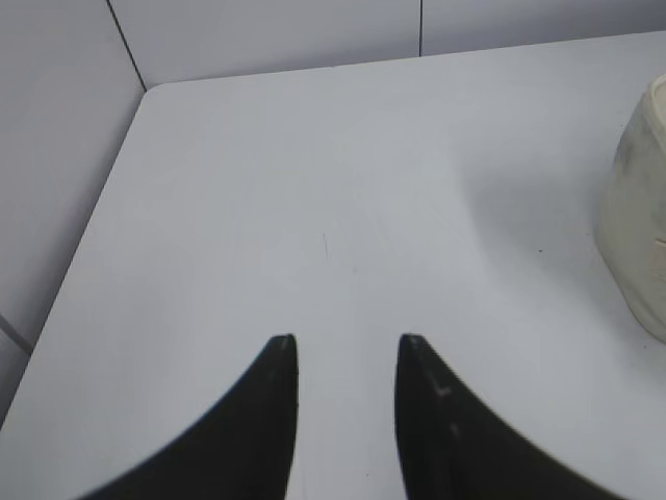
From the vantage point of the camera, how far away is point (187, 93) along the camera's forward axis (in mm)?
688

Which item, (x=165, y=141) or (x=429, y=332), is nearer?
(x=429, y=332)

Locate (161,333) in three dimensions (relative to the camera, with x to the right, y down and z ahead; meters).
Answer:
(-0.141, 0.083, 0.423)

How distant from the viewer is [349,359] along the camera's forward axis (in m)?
0.390

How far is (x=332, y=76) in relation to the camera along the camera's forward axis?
68.1 centimetres

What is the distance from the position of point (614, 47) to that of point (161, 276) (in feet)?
2.019

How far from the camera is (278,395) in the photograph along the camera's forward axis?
0.091 metres

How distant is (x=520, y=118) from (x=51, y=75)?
1.619ft

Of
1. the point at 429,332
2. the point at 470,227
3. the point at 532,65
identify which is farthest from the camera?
the point at 532,65

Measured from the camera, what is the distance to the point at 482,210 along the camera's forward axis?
1.591 feet

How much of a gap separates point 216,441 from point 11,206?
0.455m

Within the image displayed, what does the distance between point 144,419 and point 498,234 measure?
0.328 meters

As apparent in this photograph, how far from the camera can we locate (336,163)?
0.555 metres

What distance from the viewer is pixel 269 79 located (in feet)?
2.267

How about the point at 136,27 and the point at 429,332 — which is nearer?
the point at 429,332

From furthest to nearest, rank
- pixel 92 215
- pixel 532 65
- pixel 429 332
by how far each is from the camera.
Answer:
pixel 532 65
pixel 92 215
pixel 429 332

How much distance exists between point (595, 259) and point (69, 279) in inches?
18.36

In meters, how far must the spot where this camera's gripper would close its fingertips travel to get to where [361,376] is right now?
0.270

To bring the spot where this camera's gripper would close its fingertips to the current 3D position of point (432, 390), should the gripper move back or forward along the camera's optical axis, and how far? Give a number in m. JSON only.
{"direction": "back", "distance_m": 0.029}

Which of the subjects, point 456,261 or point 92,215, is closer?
point 456,261

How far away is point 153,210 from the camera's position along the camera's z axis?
530 millimetres

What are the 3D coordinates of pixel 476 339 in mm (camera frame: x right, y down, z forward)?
(109, 81, 392)

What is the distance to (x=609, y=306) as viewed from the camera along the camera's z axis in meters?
0.402

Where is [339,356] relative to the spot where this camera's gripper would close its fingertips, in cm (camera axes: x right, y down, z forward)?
(0.2, 5.9, 27.2)

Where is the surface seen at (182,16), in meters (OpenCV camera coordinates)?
(-0.190, -0.274, 0.652)

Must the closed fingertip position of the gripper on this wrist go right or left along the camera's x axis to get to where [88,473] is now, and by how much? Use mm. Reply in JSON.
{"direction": "left", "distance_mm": 168}

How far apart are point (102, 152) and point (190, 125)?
0.106m
